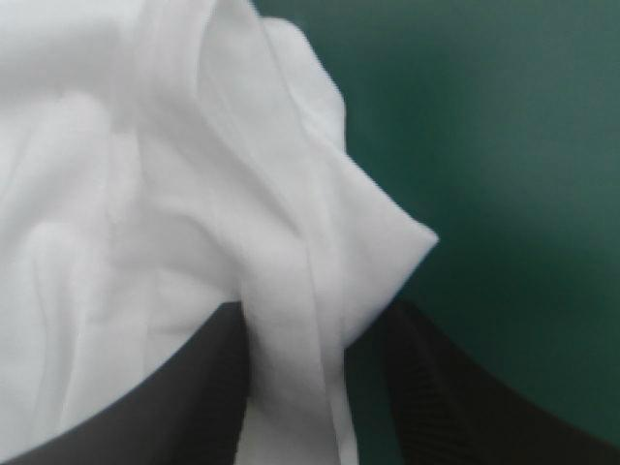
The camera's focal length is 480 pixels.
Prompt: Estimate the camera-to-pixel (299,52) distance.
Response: 10.9cm

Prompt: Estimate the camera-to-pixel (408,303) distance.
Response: 11.7cm

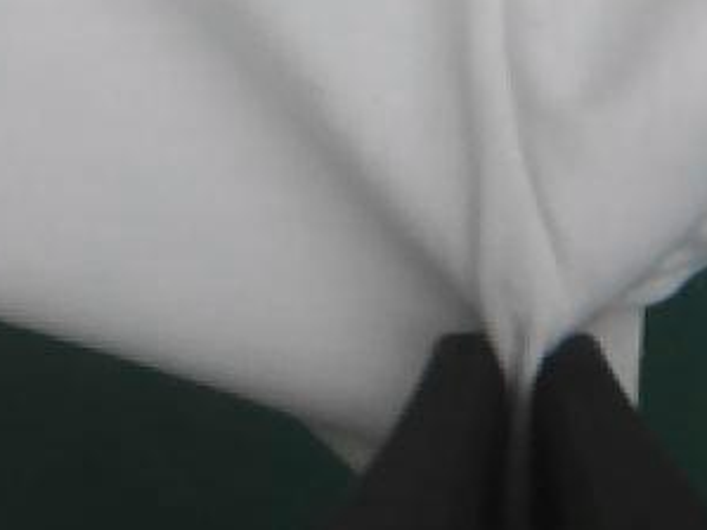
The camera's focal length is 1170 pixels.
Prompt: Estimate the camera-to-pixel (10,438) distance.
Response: 26.9cm

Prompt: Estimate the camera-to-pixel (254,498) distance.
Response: 25.8cm

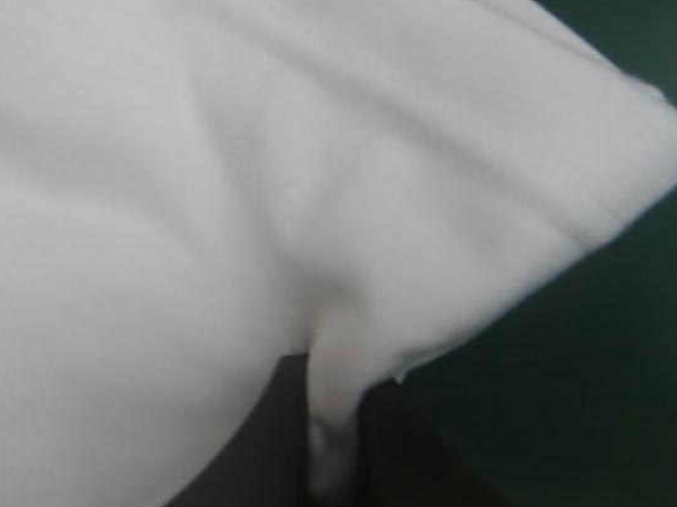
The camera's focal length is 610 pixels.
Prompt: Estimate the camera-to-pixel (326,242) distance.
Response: 12.1cm

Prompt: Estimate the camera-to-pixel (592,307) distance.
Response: 12.4cm

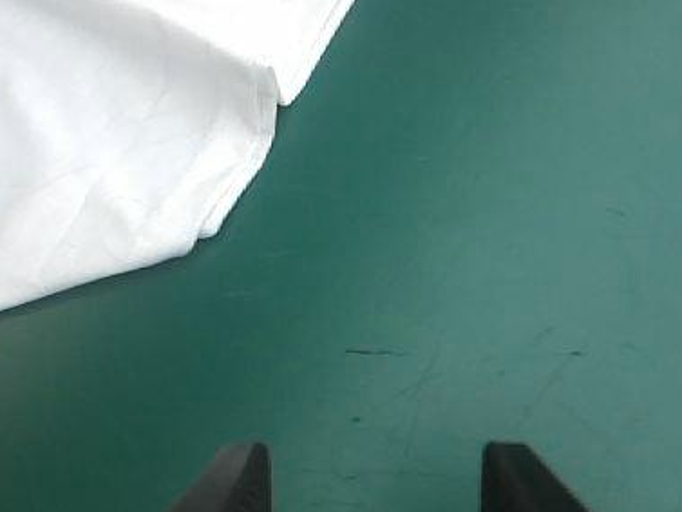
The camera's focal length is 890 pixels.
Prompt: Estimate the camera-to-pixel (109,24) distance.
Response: 37.8cm

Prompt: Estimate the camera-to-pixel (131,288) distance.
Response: 35.4cm

